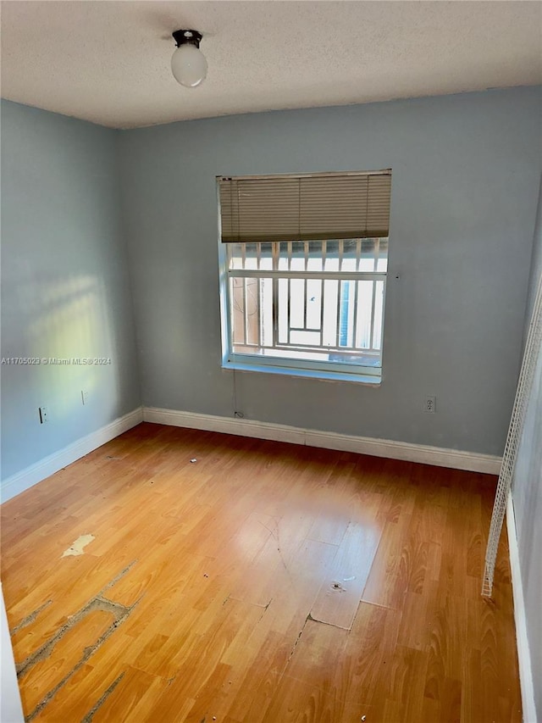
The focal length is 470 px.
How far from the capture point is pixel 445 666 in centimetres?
176

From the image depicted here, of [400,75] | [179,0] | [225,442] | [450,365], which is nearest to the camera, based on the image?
[179,0]

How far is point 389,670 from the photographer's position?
176cm

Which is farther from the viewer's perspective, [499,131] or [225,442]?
[225,442]

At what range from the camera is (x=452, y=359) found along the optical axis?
3.05m

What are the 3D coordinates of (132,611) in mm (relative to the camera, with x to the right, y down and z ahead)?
(-604, 1090, 2045)

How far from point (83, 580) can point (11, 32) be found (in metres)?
2.34

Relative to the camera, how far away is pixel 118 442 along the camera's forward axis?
3.71 m

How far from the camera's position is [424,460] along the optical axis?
10.7 feet

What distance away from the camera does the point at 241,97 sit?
2.77 meters

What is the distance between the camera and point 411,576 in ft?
7.31

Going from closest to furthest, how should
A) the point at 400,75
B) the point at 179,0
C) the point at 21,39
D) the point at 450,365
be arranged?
the point at 179,0
the point at 21,39
the point at 400,75
the point at 450,365

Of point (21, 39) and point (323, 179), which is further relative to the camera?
point (323, 179)

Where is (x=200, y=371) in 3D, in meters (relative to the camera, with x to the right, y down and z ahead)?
(-0.57, 0.08, 3.79)

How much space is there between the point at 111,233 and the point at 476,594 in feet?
10.9

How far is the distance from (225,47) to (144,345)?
2449mm

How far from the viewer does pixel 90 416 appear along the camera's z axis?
11.6ft

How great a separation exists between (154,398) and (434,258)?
2497mm

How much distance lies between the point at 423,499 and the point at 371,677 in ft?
4.26

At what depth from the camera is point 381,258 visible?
3.19m

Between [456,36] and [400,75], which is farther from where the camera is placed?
[400,75]

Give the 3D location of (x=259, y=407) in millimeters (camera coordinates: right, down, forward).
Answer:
(-90, 359, 3684)

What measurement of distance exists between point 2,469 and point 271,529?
67.1 inches
